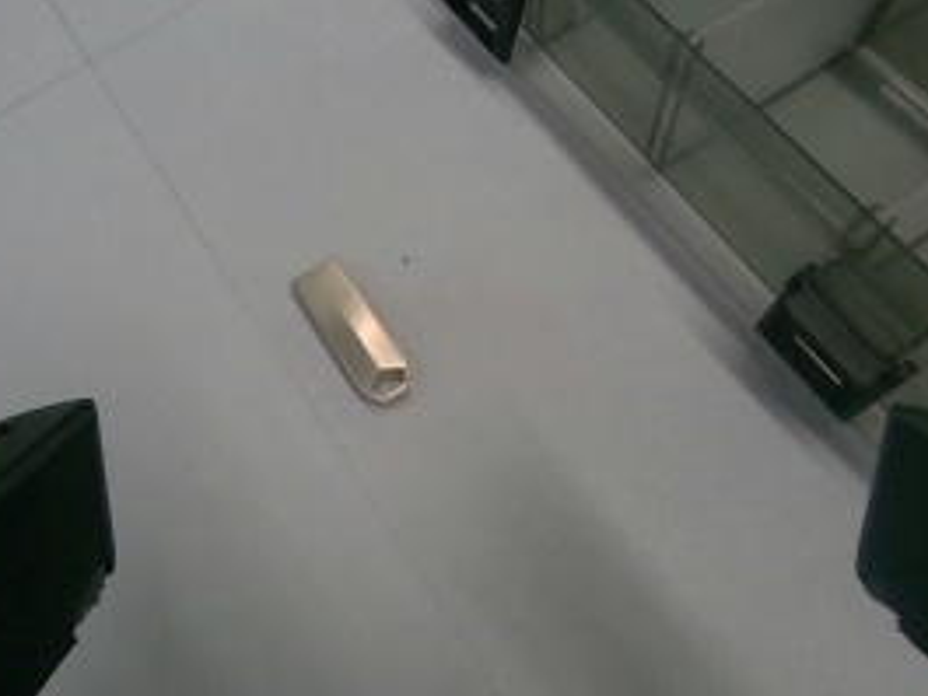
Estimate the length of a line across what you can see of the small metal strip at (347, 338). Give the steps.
Real span: about 1.3 cm
Edges: (329, 351), (376, 320)
Span in pixels = sqrt((376 - 329)^2 + (351 - 320)^2) = 56 px
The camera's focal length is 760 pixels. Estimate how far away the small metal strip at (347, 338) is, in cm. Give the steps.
Distance = focal length * real span / span in pixels = 760 * 1.3 / 56 = 17.6 cm
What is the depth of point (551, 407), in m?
0.17
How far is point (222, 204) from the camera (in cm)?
19.4
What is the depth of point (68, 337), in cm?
18.6
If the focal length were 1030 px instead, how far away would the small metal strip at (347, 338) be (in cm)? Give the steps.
Distance = focal length * real span / span in pixels = 1030 * 1.3 / 56 = 23.9 cm
